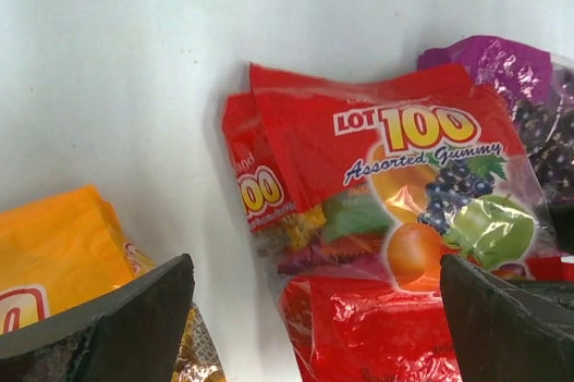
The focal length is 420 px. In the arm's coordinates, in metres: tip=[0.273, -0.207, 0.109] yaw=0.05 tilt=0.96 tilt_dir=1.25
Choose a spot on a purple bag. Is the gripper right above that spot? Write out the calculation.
Purple bag: pixel (563, 103)
Going straight down, the gripper lands at: (237, 241)
Gap right in the image ~ 0.197 m
Gap up in the image ~ 0.083 m
Image right, in the arm's axes = (cos(yaw), sin(yaw)) = (cos(0.05), sin(0.05)) = (0.999, 0.050)
Image up, in the arm's axes = (-sin(yaw), cos(yaw)) = (-0.050, 0.999)
Move = gap right * image right + gap up * image up = 0.197 * (0.999, 0.050) + 0.083 * (-0.050, 0.999) = (0.193, 0.093) m
New position = tip + move = (0.273, -0.207) + (0.193, 0.093) = (0.466, -0.114) m
Distance to move = sqrt(0.193**2 + 0.093**2) = 0.214 m
Lined up (within 0.02 m)? 0.214 >= 0.02, so no
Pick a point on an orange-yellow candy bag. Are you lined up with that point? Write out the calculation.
Orange-yellow candy bag: pixel (46, 256)
Going straight down, the gripper lands at: (237, 241)
Gap right in the image ~ -0.086 m
Gap up in the image ~ 0.001 m
Image right, in the arm's axes = (cos(yaw), sin(yaw)) = (cos(0.05), sin(0.05)) = (0.999, 0.050)
Image up, in the arm's axes = (-sin(yaw), cos(yaw)) = (-0.050, 0.999)
Move = gap right * image right + gap up * image up = -0.086 * (0.999, 0.050) + 0.001 * (-0.050, 0.999) = (-0.086, -0.003) m
New position = tip + move = (0.273, -0.207) + (-0.086, -0.003) = (0.187, -0.210) m
Distance to move = sqrt((-0.086)**2 + (-0.003)**2) = 0.086 m
Lined up (within 0.02 m)? 0.086 >= 0.02, so no
